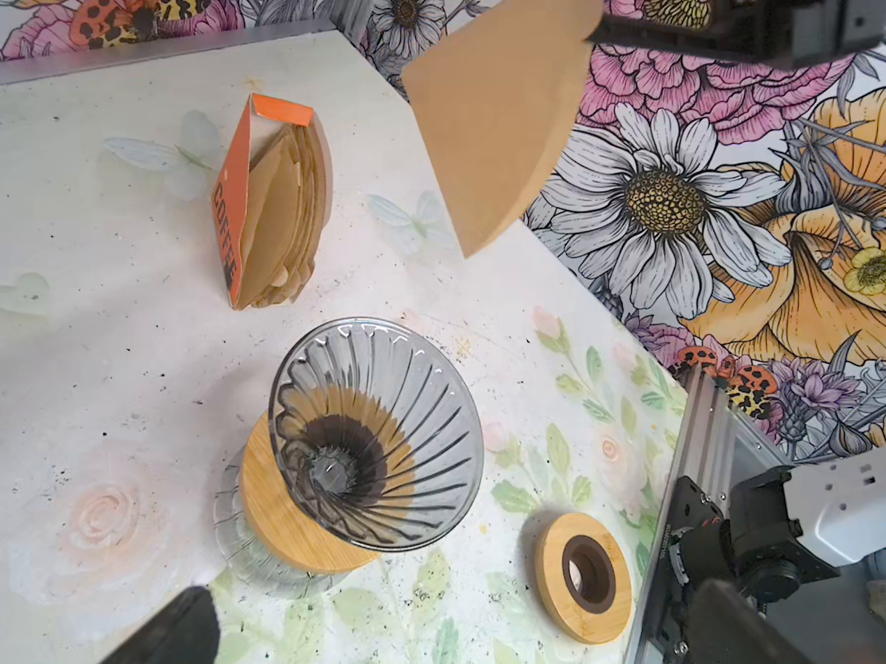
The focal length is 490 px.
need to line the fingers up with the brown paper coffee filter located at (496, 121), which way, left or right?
Easy: right.

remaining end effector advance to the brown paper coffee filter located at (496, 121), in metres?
Close to 0.198 metres.

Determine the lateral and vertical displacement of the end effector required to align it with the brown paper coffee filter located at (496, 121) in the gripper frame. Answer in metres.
Go 0.022 metres to the right and 0.068 metres up.

